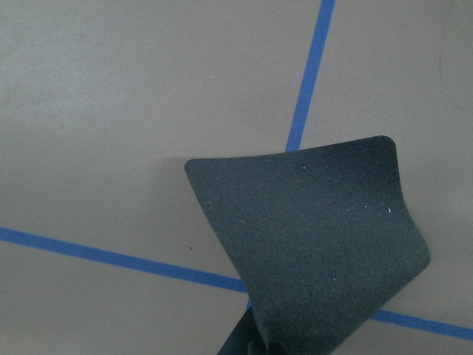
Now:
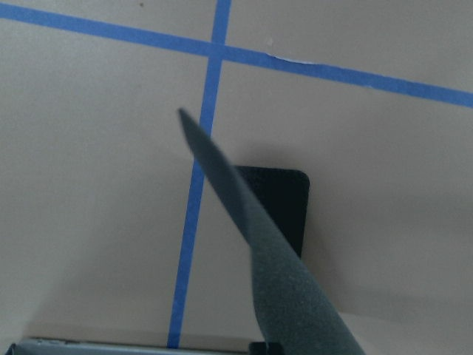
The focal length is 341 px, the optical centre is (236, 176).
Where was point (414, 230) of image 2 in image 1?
out of view
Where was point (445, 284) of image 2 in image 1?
out of view
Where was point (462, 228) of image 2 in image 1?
out of view
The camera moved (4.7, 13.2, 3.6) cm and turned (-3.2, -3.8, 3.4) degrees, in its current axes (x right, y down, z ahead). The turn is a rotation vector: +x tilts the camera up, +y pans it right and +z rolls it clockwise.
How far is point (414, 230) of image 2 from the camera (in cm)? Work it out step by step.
Same point in image 1: out of view, so can't triangulate
Depth ≈ 26.3 cm
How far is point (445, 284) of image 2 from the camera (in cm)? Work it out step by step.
Same point in image 1: out of view, so can't triangulate
Depth ≈ 27.0 cm
